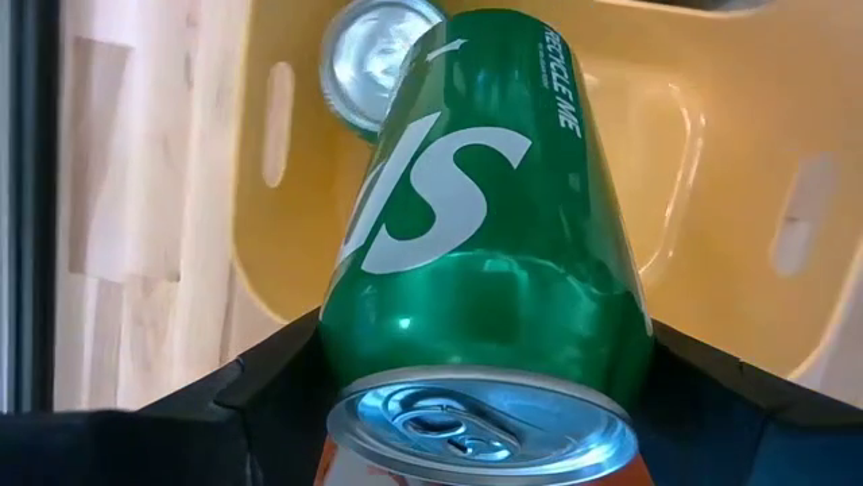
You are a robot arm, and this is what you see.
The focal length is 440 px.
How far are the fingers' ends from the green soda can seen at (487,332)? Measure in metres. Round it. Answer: 0.04 metres
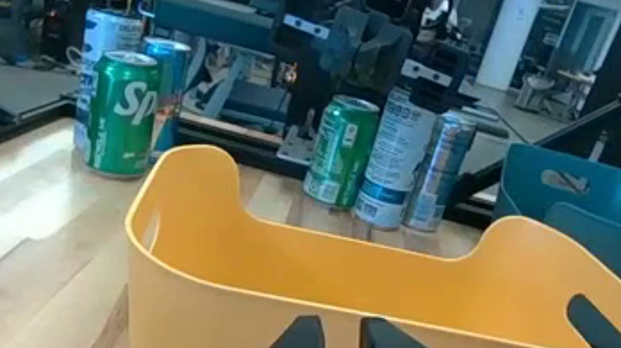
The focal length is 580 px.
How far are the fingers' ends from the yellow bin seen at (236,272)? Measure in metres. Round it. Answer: 0.31 metres
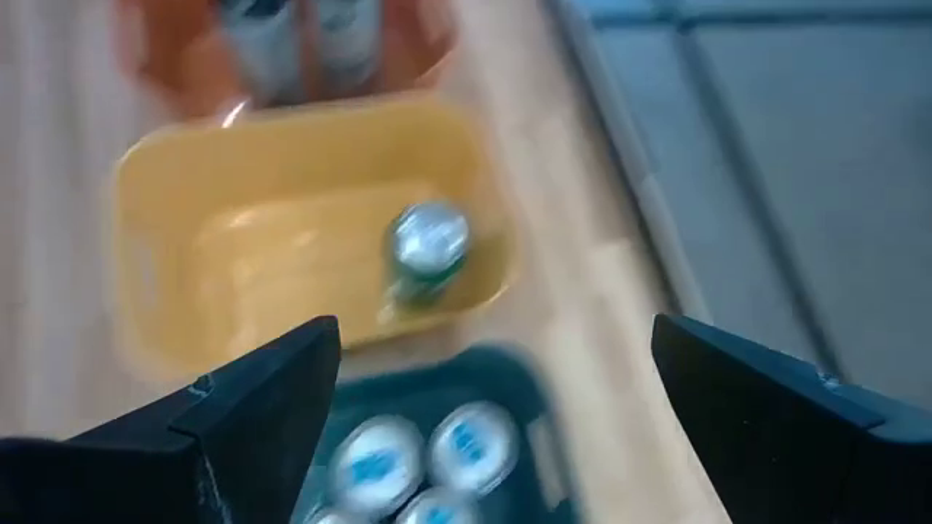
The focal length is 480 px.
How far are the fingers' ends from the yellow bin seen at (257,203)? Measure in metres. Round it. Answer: 0.40 metres
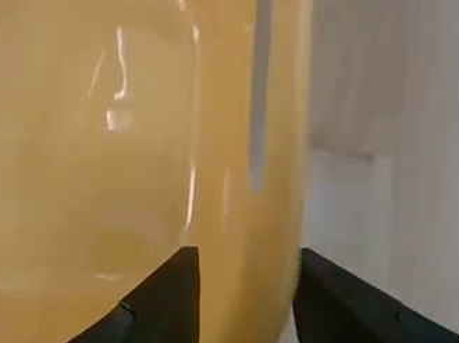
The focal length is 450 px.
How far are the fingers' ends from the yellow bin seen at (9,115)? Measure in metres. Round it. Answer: 0.14 metres
